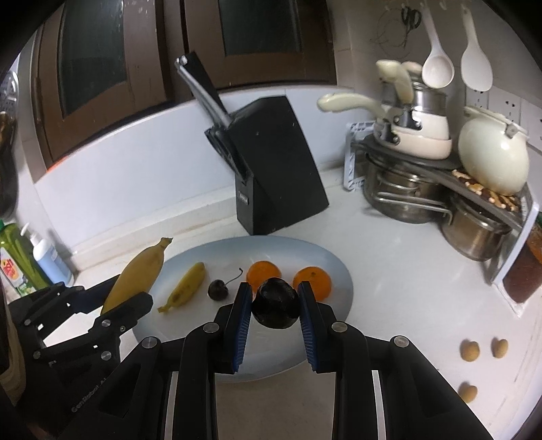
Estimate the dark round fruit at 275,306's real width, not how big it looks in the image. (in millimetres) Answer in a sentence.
Measured across, the dark round fruit at 275,306 comes to 27 millimetres.
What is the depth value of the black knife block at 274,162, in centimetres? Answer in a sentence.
Along the camera's viewing axis, the black knife block at 274,162 is 30.8 centimetres out.
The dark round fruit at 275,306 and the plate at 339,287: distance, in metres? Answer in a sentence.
The estimated distance from the plate at 339,287 to the dark round fruit at 275,306 is 0.174 metres.
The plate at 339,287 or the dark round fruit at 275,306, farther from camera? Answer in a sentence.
Looking at the plate at 339,287 and the dark round fruit at 275,306, the one further back is the plate.
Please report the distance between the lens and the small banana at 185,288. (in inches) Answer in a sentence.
The camera sees the small banana at 185,288 at a depth of 10.3 inches.
